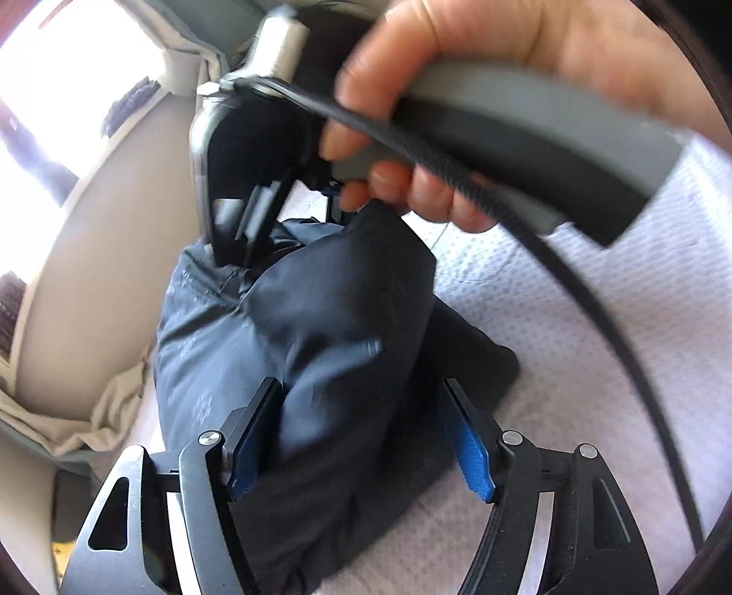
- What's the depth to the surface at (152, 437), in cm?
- 42.6 centimeters
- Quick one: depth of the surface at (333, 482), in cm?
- 10.3 centimeters
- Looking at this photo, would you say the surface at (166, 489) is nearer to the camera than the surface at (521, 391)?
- yep
